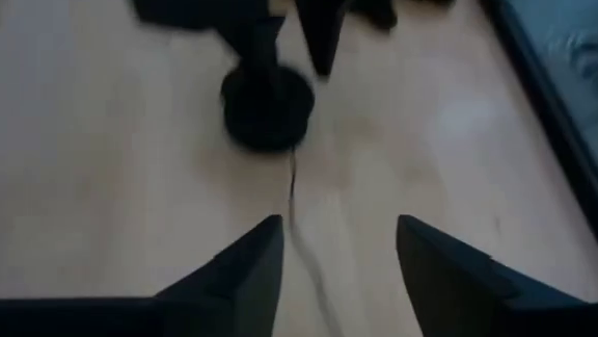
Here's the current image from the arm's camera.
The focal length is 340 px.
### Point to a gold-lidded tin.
There isn't a gold-lidded tin in this view.

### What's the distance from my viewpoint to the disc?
26.5cm.

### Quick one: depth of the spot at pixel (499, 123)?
31.0cm.

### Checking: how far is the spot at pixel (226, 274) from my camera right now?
6.7cm.

